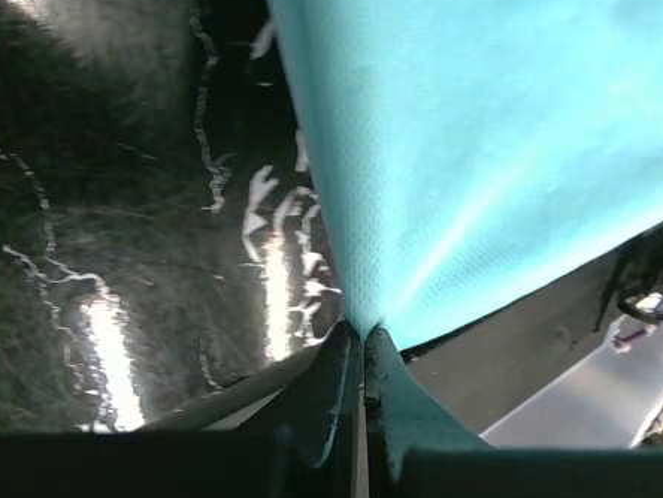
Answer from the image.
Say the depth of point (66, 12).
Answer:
It's 12.2 cm away.
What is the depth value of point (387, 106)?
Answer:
The camera is 14.3 cm from point (387, 106).
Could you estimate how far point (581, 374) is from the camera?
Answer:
I'd say 48.8 cm.
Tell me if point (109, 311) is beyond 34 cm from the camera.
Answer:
no
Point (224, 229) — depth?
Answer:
Around 17.6 cm.
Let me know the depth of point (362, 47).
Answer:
The camera is 13.6 cm from point (362, 47).
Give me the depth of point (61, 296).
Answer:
Roughly 15.5 cm from the viewpoint.
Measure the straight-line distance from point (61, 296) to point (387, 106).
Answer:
Somewhere around 9.7 cm.
